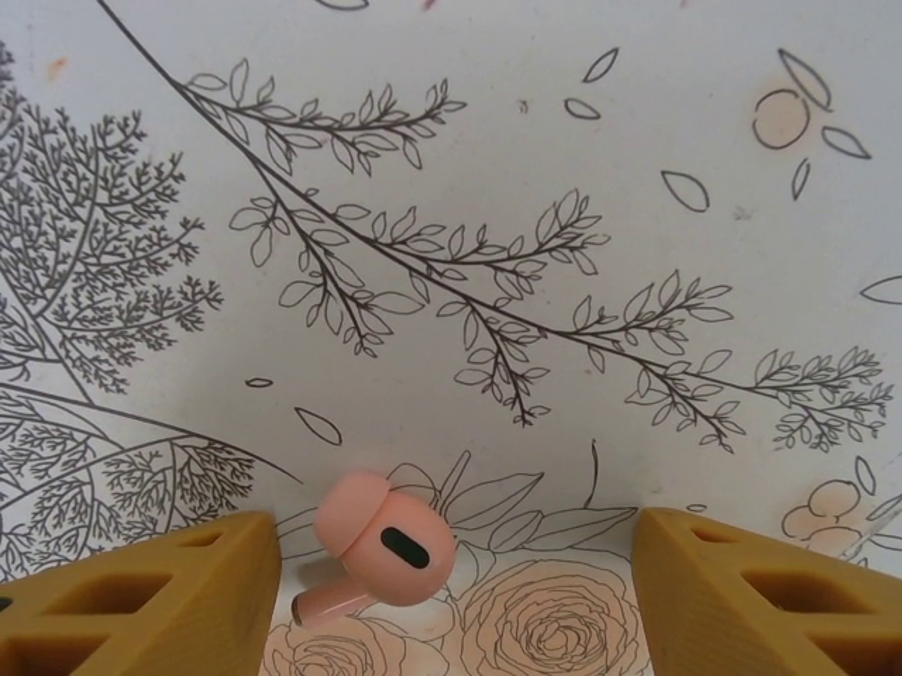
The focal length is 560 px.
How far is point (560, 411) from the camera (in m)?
0.085
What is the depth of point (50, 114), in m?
0.071
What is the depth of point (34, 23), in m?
0.067
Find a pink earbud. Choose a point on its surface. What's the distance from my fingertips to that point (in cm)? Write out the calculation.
Where the fingertips would meet: pixel (455, 539), depth ≈ 9.4 cm
Pink earbud: pixel (392, 542), depth ≈ 8.0 cm
Ahead = object depth − fingertip depth = 8.0 − 9.4 = -1.4 cm
Right of the fingertips ≈ -0.9 cm
Down from the fingertips ≈ -0.4 cm
Straight-line distance = √(ahead² + right² + down²) = √((-1.4)² + (-0.9)² + (-0.4)²) = 1.7 cm
